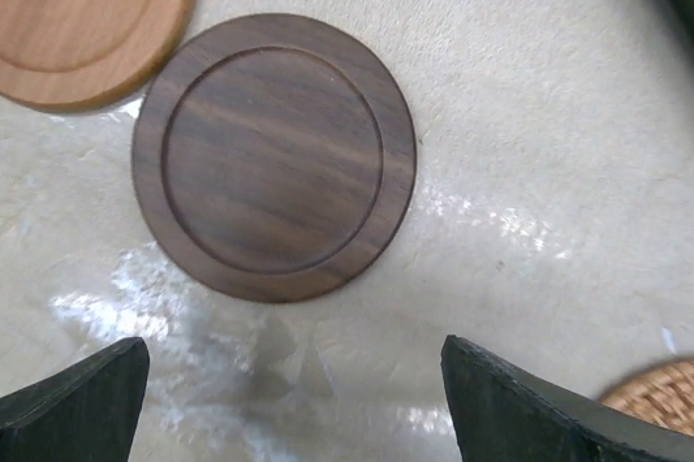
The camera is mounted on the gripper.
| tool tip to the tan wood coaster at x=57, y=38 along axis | 7.9 centimetres |
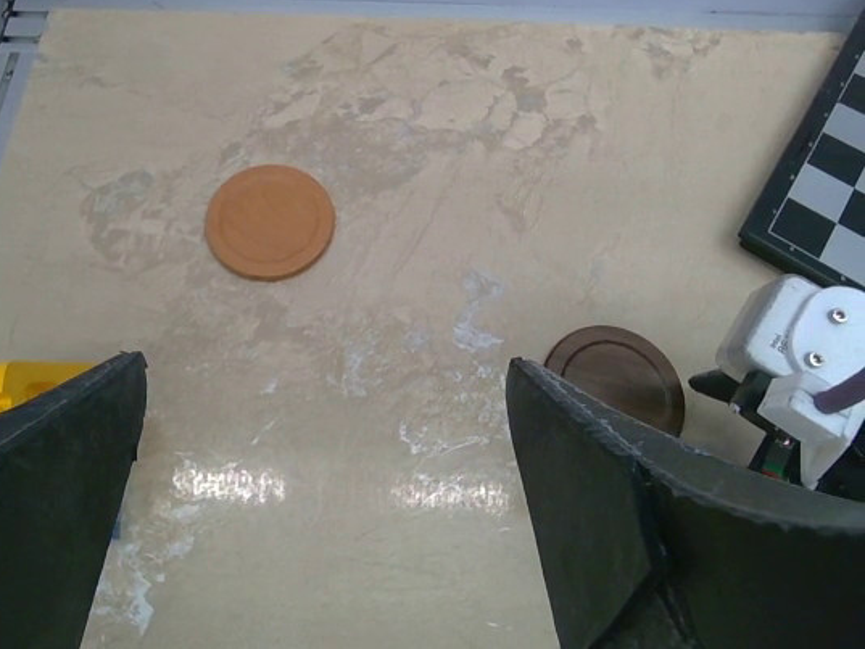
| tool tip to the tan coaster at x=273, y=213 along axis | 24.2 centimetres |
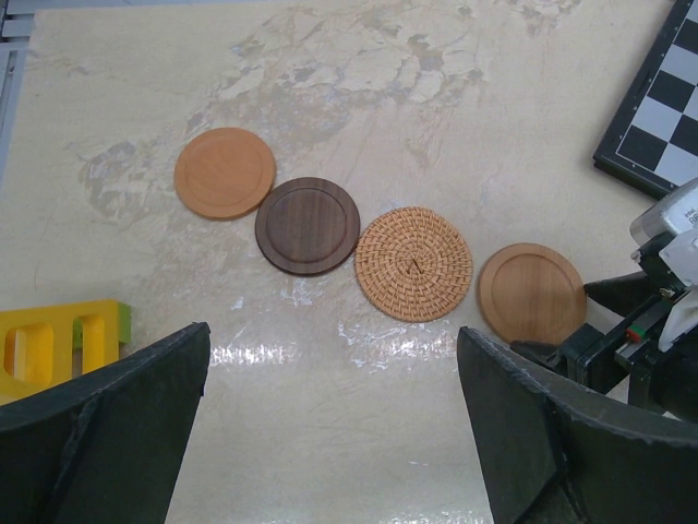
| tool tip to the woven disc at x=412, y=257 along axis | 16.1 centimetres |
